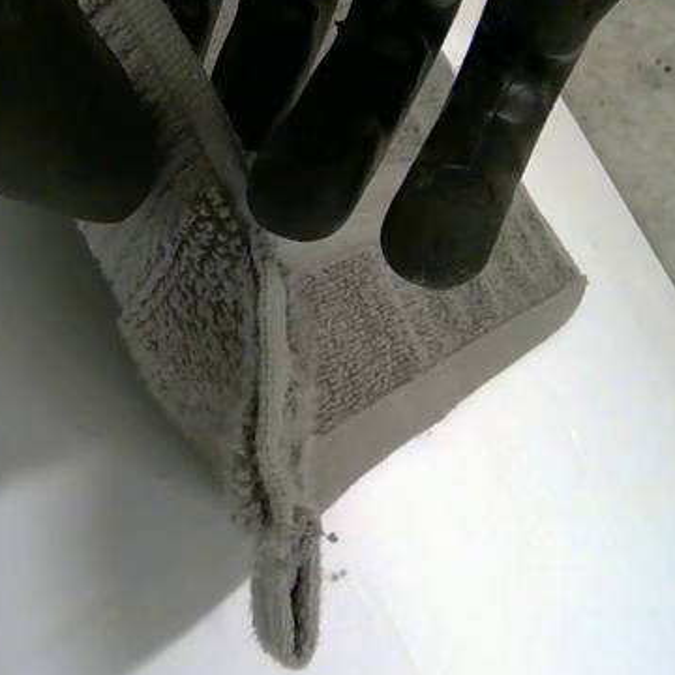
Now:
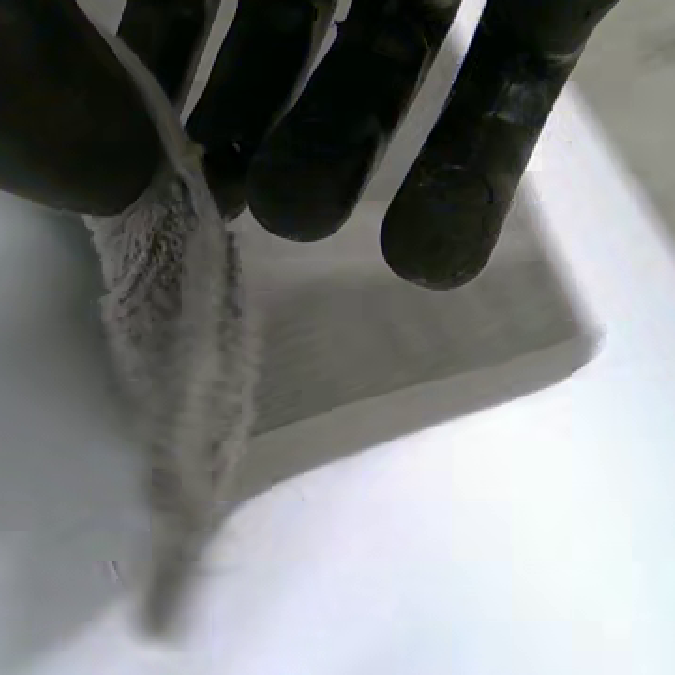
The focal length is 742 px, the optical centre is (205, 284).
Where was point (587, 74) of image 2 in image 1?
[582, 96]
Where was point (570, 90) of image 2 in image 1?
[566, 110]
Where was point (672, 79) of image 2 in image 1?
[660, 103]
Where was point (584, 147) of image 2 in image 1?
[582, 161]
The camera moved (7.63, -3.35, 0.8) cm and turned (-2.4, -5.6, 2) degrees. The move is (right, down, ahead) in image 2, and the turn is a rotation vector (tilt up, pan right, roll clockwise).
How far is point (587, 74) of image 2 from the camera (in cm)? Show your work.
Match in image 1: (582, 96)
Lens distortion: small
With the camera's turn undone = (582, 96) rotated by (2.4, 5.6, -2) degrees = (676, 35)
Disparity in x = 676 - 587 = 89 px
Pixels from centre = 676 - 205 = 471 px
Depth = (focal length * move right - pixels from centre * move ahead) / disparity = (742 * 7.63 - 471 * 0.8) / 89 = (5661.46 - 376.8) / 89 = 5284.66 / 89 = 59.4 cm
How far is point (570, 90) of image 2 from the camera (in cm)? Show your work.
Match in image 1: (566, 110)
Lens distortion: small
With the camera's turn undone = (566, 110) rotated by (2.4, 5.6, -2) degrees = (658, 52)
Disparity in x = 658 - 570 = 88 px
Pixels from centre = 658 - 205 = 453 px
Depth = (focal length * move right - pixels from centre * move ahead) / disparity = (742 * 7.63 - 453 * 0.8) / 88 = (5661.46 - 362.4) / 88 = 5299.06 / 88 = 60.2 cm
